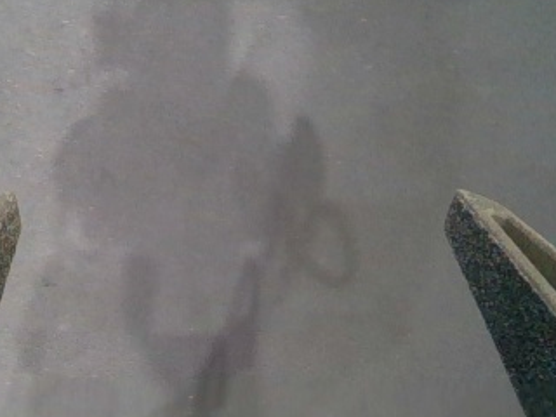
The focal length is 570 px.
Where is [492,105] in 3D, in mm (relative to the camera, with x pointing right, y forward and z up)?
(102, 298, 50)

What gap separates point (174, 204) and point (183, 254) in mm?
28

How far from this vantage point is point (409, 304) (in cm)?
32.9

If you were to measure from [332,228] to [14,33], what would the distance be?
0.18 metres

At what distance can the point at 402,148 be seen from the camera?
296 millimetres

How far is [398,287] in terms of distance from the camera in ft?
1.06

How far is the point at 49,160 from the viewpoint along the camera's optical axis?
0.26 m

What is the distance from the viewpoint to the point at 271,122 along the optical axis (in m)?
0.28

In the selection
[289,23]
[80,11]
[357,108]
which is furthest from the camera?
[357,108]

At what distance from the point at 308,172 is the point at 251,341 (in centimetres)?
10.1

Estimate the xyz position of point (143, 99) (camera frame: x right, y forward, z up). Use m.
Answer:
(-0.064, 0.262, 0.051)

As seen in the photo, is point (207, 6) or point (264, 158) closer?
point (207, 6)

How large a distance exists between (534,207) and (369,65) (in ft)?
0.40

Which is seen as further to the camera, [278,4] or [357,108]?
[357,108]

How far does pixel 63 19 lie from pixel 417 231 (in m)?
0.21

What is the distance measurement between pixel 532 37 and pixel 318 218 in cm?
12.9

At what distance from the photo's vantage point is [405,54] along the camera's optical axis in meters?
0.28

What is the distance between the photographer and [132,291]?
0.966 feet

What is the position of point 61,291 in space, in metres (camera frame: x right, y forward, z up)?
(-0.116, 0.286, -0.044)

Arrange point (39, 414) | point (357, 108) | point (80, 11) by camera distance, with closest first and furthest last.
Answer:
point (80, 11)
point (357, 108)
point (39, 414)

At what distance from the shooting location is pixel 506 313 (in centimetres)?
11.1

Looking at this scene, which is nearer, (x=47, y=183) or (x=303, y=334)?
(x=47, y=183)

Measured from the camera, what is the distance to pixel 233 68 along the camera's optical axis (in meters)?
0.27
